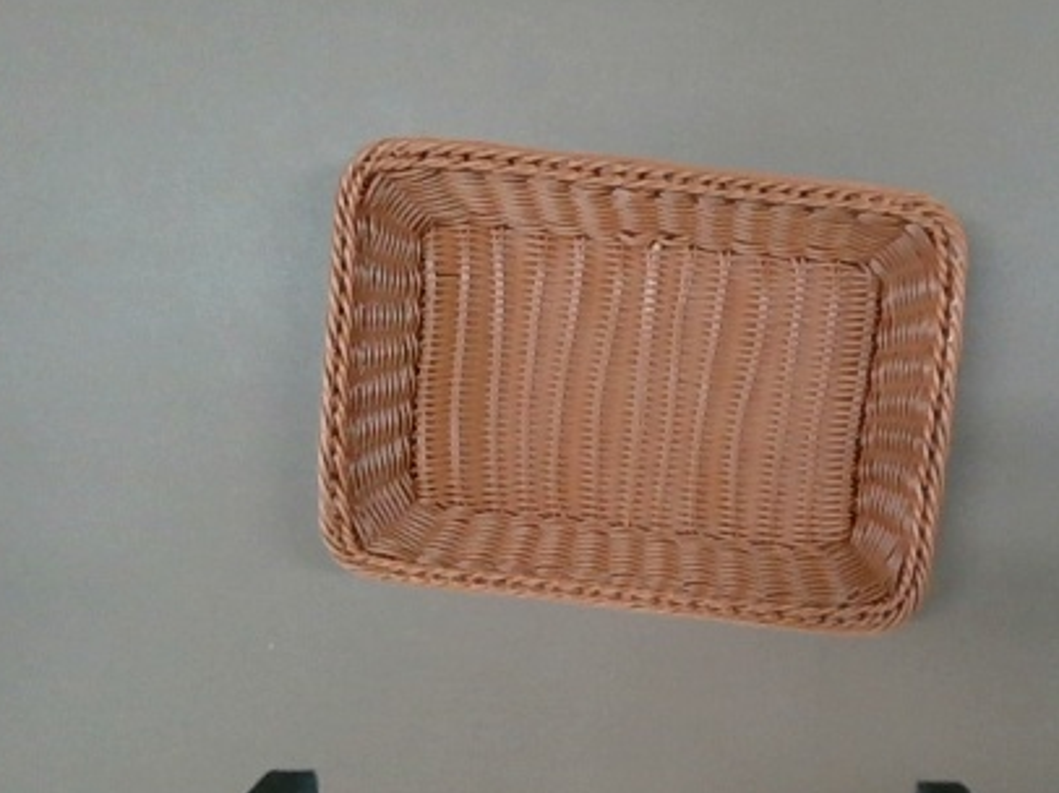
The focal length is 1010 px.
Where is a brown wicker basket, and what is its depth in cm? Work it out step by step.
Location: (640, 384)
Edges: (329, 351), (949, 418)
Size in pixels = sqrt((949 - 329)**2 + (418 - 351)**2) = 624 px
Real size ~ 34.2 cm
Depth = focal length * real size / size in pixels = 1010 * 34.2 / 624 = 55.4 cm
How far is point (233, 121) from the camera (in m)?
0.599
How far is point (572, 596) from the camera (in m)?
0.569
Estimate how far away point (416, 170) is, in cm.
54.5
